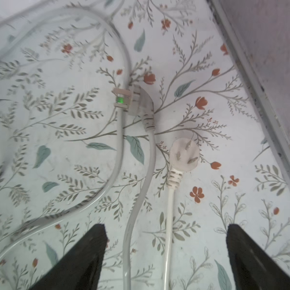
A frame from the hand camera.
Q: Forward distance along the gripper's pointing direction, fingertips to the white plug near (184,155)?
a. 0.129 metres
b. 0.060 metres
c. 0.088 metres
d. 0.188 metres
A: c.
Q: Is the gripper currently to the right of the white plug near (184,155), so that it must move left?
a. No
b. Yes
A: a.
